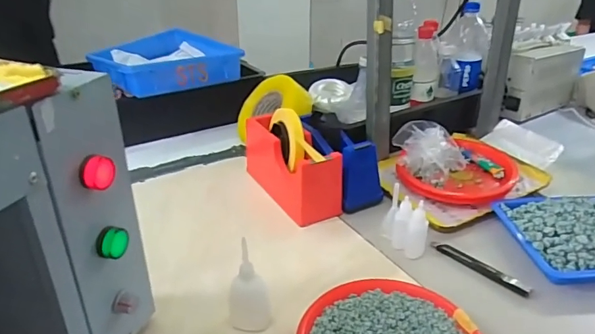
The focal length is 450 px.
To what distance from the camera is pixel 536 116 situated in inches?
45.29

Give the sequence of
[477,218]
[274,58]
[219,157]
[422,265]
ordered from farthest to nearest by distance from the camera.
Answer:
[274,58] → [219,157] → [477,218] → [422,265]

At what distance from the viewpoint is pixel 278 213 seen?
0.69 metres

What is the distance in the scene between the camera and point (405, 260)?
59.0 cm

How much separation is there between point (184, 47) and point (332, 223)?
0.68m

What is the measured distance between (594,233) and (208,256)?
1.618 ft

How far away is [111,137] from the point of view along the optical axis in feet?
1.26

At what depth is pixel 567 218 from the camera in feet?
1.95

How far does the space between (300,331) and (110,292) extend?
0.613 ft

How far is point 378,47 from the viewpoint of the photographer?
0.72 meters

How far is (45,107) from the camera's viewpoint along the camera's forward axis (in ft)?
1.03

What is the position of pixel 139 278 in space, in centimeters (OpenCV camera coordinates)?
(-15.9, 11.2, 45.3)

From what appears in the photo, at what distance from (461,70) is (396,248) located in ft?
1.61

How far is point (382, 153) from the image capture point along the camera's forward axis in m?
0.80

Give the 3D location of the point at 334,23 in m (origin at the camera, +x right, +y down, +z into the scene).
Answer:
(0.227, -0.872, 2.753)

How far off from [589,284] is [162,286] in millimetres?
509

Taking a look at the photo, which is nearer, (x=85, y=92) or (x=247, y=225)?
(x=85, y=92)

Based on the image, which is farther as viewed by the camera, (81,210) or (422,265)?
(422,265)

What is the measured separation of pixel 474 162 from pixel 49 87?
655 millimetres

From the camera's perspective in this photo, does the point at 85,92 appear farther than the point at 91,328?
No

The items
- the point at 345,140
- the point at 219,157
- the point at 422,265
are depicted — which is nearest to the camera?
the point at 422,265

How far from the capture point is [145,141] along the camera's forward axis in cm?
104.6

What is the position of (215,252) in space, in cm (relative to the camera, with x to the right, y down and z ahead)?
(-10.9, 11.3, 60.1)
